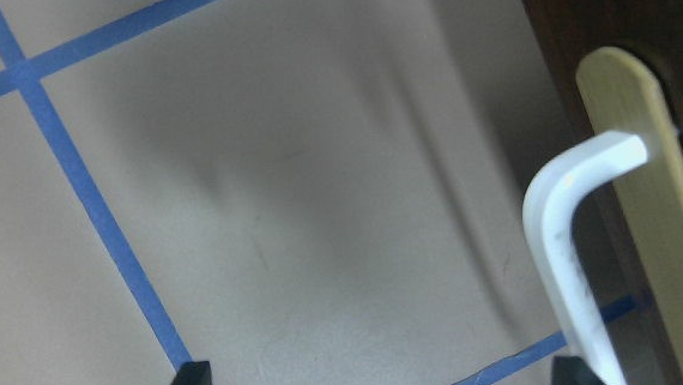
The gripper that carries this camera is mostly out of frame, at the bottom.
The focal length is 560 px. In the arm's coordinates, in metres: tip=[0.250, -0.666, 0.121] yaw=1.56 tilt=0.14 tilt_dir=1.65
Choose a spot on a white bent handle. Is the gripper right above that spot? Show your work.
White bent handle: at (612, 154)
Where the gripper would land: (328, 260)
Offset right in the picture ≈ 0.052 m
Offset up in the picture ≈ 0.063 m
Picture right, in the arm's axes = (cos(yaw), sin(yaw)) = (cos(1.56), sin(1.56)) = (0.011, 1.000)
Picture up, in the arm's axes = (-sin(yaw), cos(yaw)) = (-1.000, 0.011)
Move = offset right × picture right + offset up × picture up = 0.052 × (0.011, 1.000) + 0.063 × (-1.000, 0.011) = (-0.062, 0.053) m
New position = tip + move = (0.250, -0.666) + (-0.062, 0.053) = (0.188, -0.613) m
Distance to move = √((-0.062)² + 0.053²) = 0.082 m
Lined up (within 0.02 m)? 0.082 ≥ 0.02, so no
